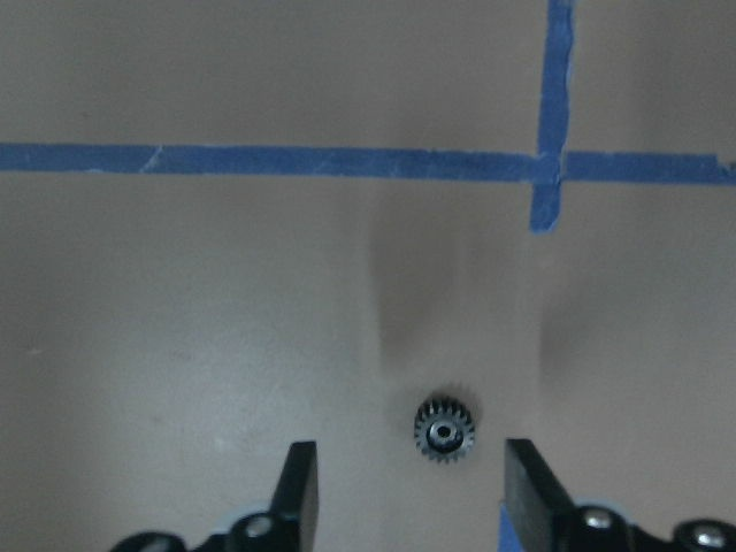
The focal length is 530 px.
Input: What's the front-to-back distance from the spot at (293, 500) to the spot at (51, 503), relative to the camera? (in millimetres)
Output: 100 mm
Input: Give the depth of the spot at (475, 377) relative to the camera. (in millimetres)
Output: 198 mm
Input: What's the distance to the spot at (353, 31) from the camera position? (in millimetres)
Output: 180 mm
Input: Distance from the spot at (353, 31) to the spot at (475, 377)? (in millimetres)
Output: 129 mm
